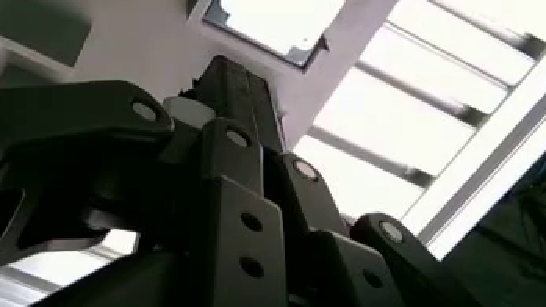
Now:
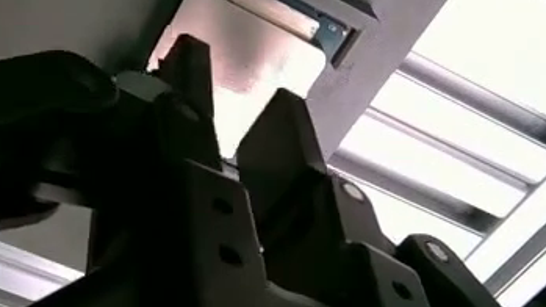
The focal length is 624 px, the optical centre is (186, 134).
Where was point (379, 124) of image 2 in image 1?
[393, 35]
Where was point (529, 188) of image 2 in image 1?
[509, 89]
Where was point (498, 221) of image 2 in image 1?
[485, 117]
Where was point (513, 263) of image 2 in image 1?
[498, 154]
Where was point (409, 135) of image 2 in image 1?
[417, 44]
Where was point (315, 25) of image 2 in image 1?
out of view
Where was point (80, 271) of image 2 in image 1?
hidden
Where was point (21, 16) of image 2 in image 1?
out of view
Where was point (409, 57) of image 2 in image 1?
out of view
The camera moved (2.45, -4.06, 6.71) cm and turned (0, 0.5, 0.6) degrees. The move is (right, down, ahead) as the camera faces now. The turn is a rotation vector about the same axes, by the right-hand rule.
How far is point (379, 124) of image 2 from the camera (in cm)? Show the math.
Match in image 1: (393, 35)
Lens distortion: small
Corrected for the turn = (393, 35) rotated by (0, -0.5, -0.6) degrees = (386, 33)
Parallax in y = 33 - 124 = -91 px
Pixels from centre = 33 - 134 = -101 px
Depth = (focal length * move down - pixels from centre * move ahead) / parallax = (624 * (-4.06) - (-101) * 6.71) / (-91) = (-2533.44 - (-677.71)) / (-91) = -1855.73 / (-91) = 20.4 cm
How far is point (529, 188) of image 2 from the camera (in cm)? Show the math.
Match in image 1: (509, 89)
Lens distortion: small
Corrected for the turn = (509, 89) rotated by (0, -0.5, -0.6) degrees = (502, 86)
Parallax in y = 86 - 188 = -102 px
Pixels from centre = 86 - 134 = -48 px
Depth = (focal length * move down - pixels from centre * move ahead) / parallax = (624 * (-4.06) - (-48) * 6.71) / (-102) = (-2533.44 - (-322.08)) / (-102) = -2211.36 / (-102) = 21.7 cm
